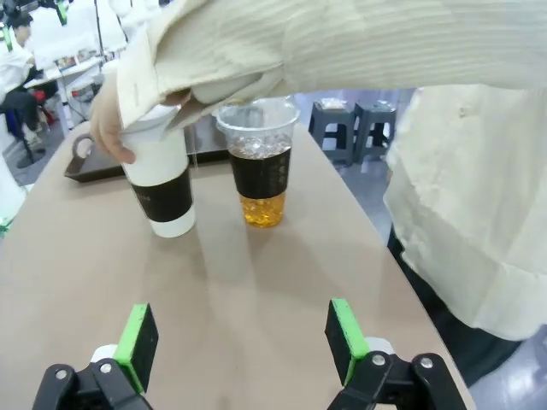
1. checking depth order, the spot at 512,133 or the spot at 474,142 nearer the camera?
spot at 512,133
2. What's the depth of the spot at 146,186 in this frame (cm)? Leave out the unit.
33.2
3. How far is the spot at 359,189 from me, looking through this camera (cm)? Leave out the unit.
196.9
